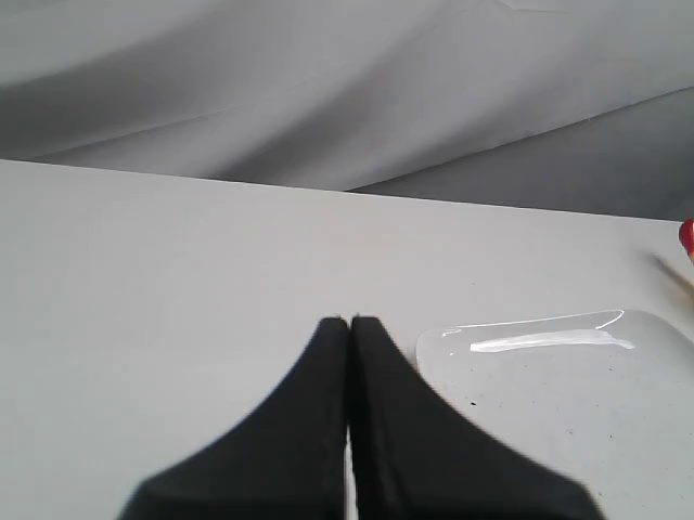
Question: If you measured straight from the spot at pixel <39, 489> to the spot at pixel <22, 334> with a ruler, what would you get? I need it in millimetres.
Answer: 148

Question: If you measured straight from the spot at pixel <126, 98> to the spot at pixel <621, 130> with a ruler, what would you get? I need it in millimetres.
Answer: 744

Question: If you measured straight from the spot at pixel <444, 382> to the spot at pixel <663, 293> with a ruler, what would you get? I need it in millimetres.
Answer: 273

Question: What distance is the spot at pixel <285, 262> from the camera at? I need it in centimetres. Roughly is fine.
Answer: 52

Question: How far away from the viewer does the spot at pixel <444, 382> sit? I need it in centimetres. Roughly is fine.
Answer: 38

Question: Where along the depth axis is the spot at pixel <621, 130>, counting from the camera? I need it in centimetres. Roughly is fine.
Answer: 80

